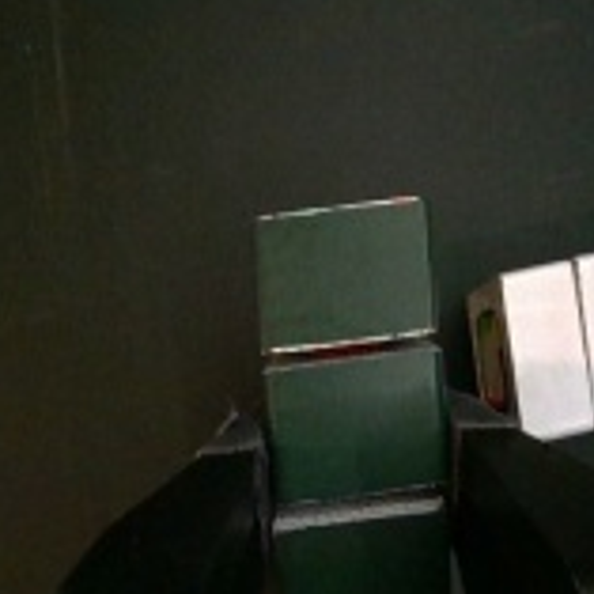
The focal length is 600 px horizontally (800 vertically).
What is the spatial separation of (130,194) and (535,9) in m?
0.15

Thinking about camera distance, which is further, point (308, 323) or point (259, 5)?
point (259, 5)

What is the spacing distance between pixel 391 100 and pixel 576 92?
2.53 inches

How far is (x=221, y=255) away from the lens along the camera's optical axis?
0.21 meters

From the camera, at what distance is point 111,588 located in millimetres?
77

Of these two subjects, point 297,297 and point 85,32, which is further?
point 85,32

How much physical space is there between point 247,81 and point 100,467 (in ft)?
0.37

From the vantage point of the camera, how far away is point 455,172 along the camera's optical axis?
0.20m

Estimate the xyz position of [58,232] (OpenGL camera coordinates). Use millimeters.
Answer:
(-83, 17, -212)

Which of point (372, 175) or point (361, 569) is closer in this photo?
point (361, 569)

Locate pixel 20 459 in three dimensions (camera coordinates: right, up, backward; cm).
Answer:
(-9.4, -4.2, -20.2)

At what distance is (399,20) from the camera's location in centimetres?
21.4

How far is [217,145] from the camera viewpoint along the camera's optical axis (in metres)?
0.21

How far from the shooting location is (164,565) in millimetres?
81

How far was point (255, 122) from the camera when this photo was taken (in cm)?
21.3

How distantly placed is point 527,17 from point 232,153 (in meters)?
0.11

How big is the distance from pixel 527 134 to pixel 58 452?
0.590 feet

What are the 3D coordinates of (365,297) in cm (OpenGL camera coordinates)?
(1.4, 0.0, -11.8)

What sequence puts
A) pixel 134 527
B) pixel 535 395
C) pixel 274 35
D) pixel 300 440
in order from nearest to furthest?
1. pixel 134 527
2. pixel 300 440
3. pixel 535 395
4. pixel 274 35

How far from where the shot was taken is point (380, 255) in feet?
0.39

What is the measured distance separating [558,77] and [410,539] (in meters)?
0.15

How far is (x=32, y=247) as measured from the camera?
212 mm

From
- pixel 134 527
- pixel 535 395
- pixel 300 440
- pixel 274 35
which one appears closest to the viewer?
pixel 134 527
